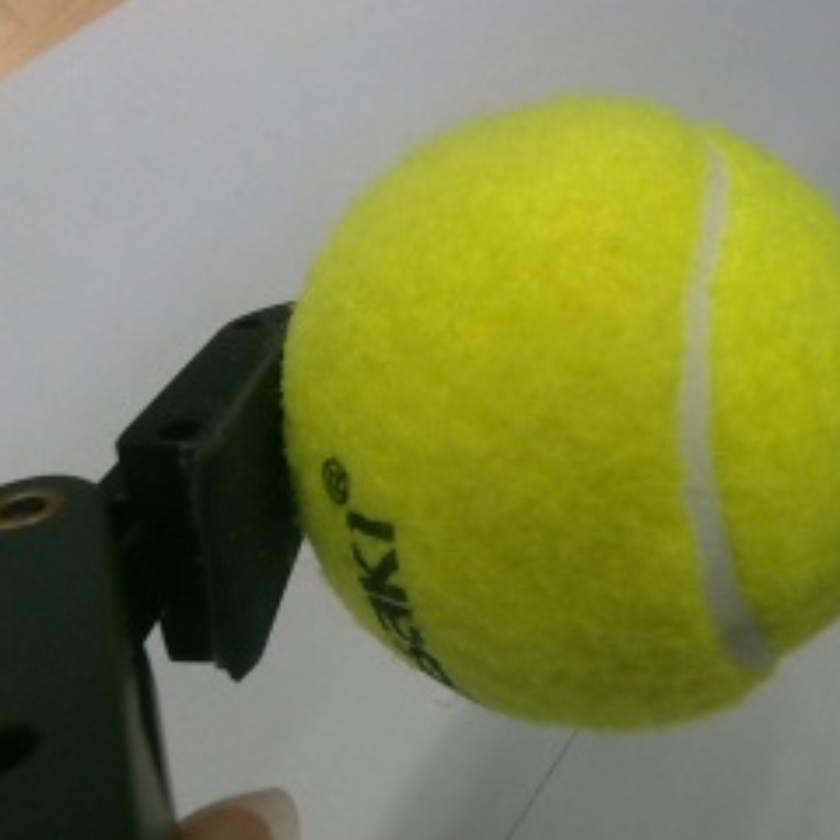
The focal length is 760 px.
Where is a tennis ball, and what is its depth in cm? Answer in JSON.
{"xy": [593, 376], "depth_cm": 5.0}
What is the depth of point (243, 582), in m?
0.078
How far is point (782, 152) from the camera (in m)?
0.283
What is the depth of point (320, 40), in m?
0.299
